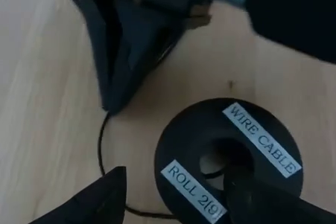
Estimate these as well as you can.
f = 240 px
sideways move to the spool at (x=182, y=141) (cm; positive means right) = 0.3
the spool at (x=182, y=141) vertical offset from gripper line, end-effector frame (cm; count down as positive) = -1.4
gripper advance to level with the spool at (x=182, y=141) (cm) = 0.9
